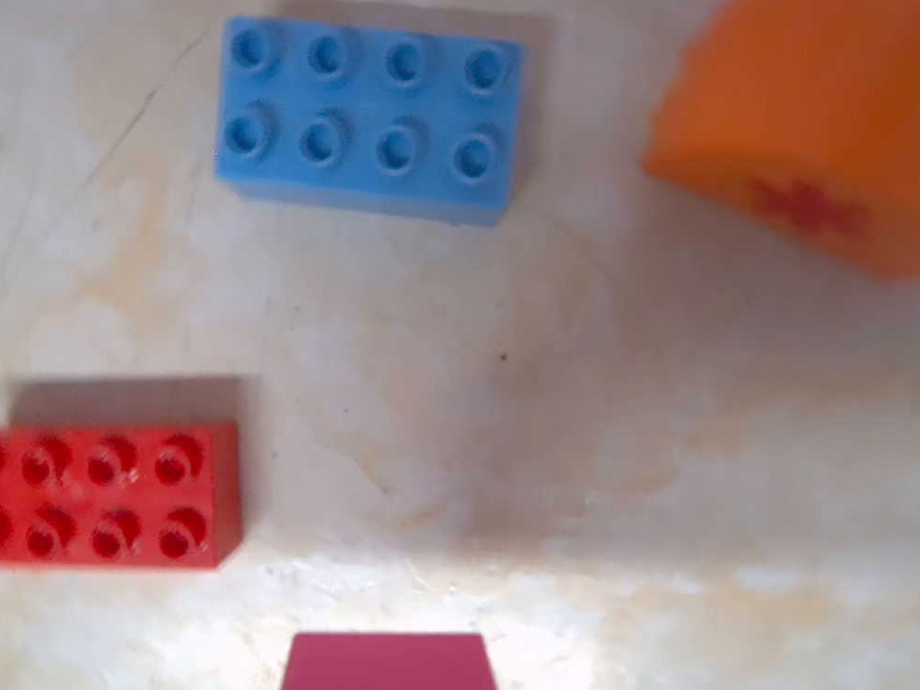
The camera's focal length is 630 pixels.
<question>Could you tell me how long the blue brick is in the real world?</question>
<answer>6.6 centimetres.</answer>
